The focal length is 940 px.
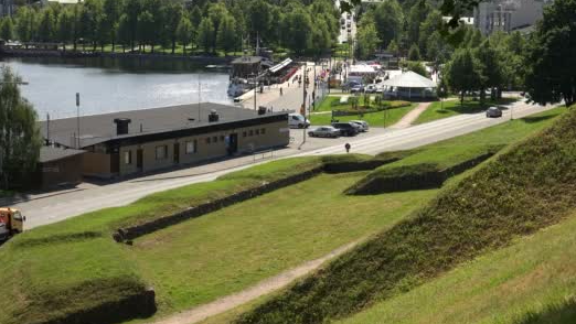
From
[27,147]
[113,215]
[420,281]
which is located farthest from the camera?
[27,147]

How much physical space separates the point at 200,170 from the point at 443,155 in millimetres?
17404

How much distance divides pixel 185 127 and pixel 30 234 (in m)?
25.0

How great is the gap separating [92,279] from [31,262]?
3136 millimetres

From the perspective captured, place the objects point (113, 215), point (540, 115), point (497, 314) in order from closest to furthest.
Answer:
point (497, 314)
point (113, 215)
point (540, 115)

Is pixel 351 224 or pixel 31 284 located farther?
pixel 351 224

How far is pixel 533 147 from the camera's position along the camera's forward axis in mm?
29253

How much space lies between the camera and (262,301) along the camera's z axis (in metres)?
23.7

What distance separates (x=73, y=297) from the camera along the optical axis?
2578 centimetres

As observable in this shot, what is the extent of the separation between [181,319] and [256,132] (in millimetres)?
38066

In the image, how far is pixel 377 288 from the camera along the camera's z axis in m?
24.3

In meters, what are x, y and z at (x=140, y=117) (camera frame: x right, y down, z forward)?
(-9.59, -2.91, 61.13)

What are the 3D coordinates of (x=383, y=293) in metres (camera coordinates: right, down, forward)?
(2.45, 3.38, 24.00)

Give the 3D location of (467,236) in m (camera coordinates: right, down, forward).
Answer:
(4.92, 2.05, 25.70)

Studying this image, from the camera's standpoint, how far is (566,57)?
6613 centimetres

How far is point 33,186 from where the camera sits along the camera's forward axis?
47.8m

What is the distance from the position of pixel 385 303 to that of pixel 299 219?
13319 mm

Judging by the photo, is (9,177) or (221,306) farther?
(9,177)

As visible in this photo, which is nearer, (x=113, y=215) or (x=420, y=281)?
(x=420, y=281)

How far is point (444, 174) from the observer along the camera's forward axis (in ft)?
128

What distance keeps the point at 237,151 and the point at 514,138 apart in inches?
744

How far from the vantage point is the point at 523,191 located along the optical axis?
27347mm

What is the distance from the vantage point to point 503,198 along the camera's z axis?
27.1 m
